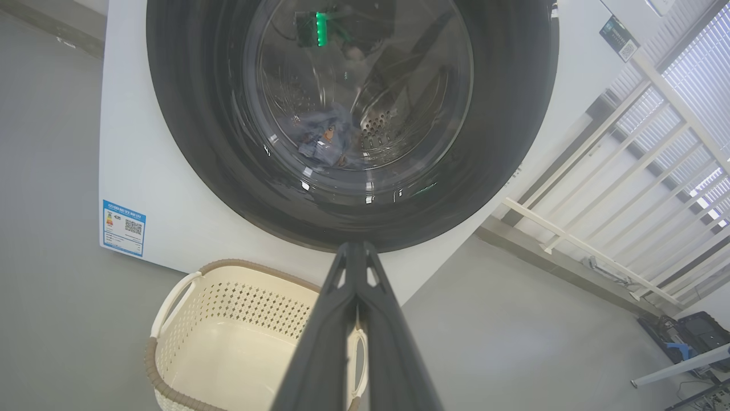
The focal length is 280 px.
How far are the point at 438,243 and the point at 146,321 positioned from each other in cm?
50.5

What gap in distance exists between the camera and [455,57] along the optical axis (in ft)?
1.14

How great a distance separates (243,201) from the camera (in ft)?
1.29

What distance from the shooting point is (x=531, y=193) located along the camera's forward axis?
1.45 metres

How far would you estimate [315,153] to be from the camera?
0.47 m

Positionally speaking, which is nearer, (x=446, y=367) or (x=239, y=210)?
(x=239, y=210)

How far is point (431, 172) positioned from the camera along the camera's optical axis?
41.3 centimetres

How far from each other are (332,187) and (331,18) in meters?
0.23

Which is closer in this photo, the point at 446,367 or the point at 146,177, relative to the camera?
the point at 146,177

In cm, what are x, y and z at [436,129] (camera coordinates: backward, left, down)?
(-40.4, -10.5, -10.1)

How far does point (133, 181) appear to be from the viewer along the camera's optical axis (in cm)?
41.0

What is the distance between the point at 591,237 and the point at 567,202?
1.071ft

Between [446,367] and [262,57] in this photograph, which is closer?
[262,57]

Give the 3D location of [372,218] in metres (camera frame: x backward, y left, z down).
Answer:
(-0.429, -0.013, 0.032)

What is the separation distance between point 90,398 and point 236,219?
0.29 metres

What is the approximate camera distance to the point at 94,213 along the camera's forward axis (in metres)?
0.53

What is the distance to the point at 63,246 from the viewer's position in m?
0.45

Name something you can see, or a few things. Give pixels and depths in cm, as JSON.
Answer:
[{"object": "white railing", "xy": [598, 251], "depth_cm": 158.8}]
